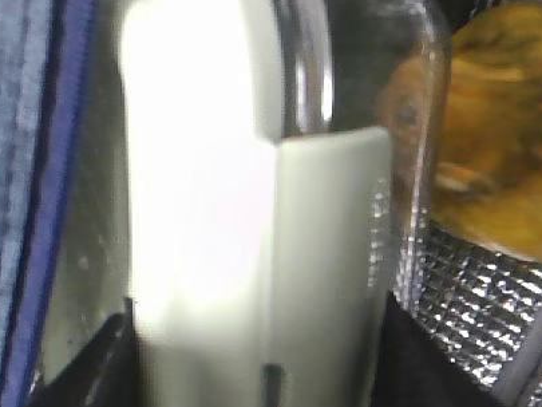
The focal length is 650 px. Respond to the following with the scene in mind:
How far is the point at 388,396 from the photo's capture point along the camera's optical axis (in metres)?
0.10

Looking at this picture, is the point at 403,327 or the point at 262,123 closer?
the point at 262,123

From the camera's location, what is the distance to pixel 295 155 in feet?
0.28

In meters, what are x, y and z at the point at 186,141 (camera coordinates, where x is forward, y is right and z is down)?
(0.087, -0.011, -0.008)

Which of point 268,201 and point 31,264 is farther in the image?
point 31,264

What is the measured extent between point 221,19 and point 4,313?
0.07 metres

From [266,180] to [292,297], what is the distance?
17 millimetres

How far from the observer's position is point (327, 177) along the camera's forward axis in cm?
8.6

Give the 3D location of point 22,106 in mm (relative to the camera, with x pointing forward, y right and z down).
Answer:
(95, -36, -14)

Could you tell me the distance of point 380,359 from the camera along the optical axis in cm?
10.3

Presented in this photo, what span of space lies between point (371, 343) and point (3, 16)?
0.07m

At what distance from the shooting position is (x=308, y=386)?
91 mm

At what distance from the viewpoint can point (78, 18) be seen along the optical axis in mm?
89

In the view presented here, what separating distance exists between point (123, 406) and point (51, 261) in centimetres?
2.7

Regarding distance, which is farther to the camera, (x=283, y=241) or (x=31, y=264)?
(x=31, y=264)

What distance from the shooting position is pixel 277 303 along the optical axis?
0.09 m

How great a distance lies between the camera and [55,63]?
0.301ft

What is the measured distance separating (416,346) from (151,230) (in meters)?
0.04

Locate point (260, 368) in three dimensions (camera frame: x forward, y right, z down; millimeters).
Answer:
(90, -1, 23)

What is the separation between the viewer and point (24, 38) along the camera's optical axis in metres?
0.09
